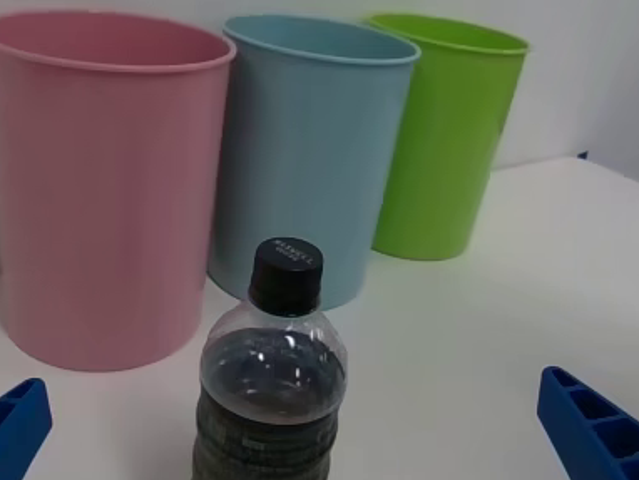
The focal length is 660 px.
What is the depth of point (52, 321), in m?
0.451
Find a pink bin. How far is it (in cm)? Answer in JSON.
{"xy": [102, 189], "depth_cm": 40.9}
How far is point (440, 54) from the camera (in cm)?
59.2
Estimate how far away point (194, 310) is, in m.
0.515
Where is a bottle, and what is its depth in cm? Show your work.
Pixel: (268, 422)
Edges: (197, 411), (337, 423)
Span in pixels = sqrt((337 - 197)**2 + (423 - 411)**2) = 141 px
True span ~ 6.5 cm
Depth = focal length * true span / span in pixels = 660 * 6.5 / 141 = 30.4 cm
